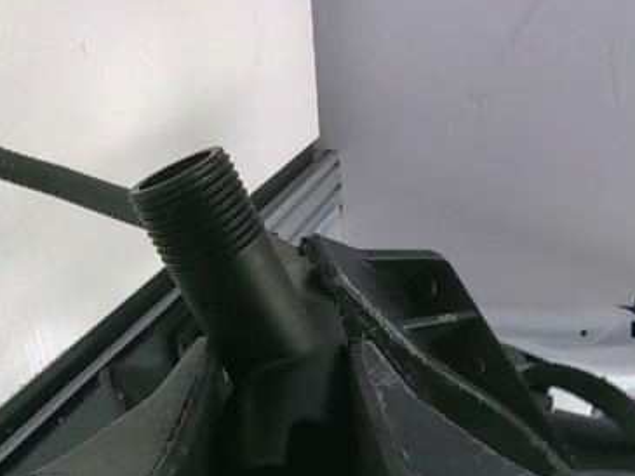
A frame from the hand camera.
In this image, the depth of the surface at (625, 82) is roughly 70.8 cm.
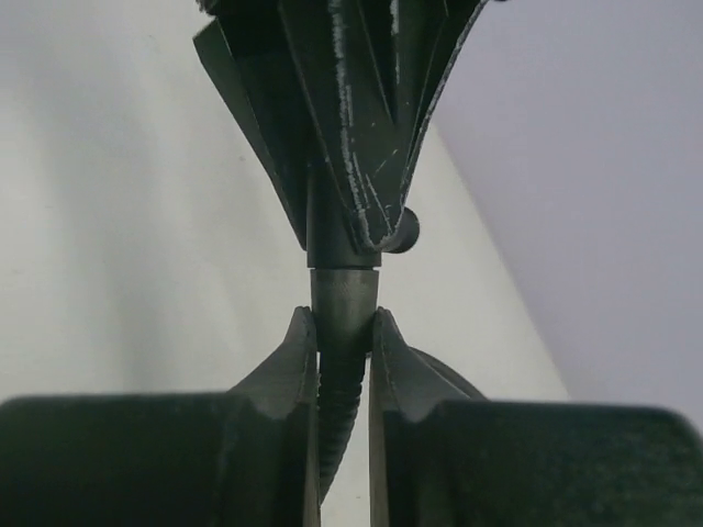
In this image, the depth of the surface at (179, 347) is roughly 29.3 cm.
